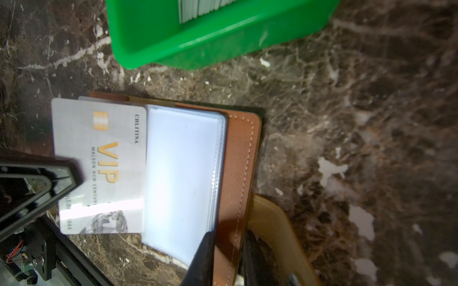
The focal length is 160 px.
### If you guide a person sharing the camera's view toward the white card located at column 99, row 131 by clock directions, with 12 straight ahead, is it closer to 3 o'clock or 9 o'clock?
9 o'clock

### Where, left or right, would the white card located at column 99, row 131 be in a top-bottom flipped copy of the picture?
left

